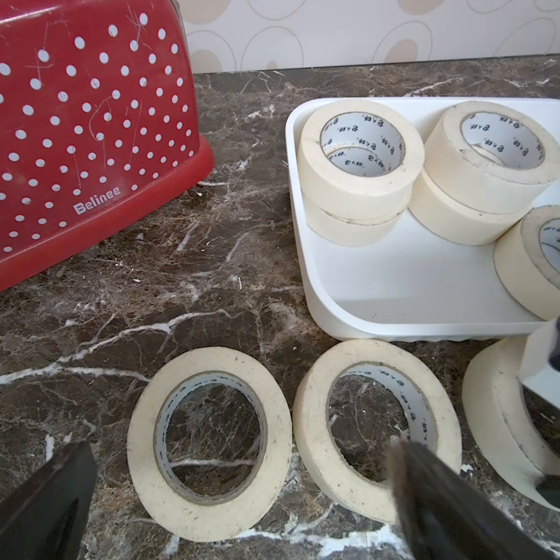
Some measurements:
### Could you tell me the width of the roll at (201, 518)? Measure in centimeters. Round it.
The roll at (201, 518) measures 11 cm across.

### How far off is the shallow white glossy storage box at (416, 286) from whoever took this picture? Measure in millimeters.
From the viewpoint of this photo, the shallow white glossy storage box at (416, 286) is 319 mm away.

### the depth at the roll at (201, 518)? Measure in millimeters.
Seen from the camera, the roll at (201, 518) lies at a depth of 200 mm.

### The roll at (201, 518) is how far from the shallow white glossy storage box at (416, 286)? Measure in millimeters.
As the crow flies, the shallow white glossy storage box at (416, 286) to the roll at (201, 518) is 271 mm.

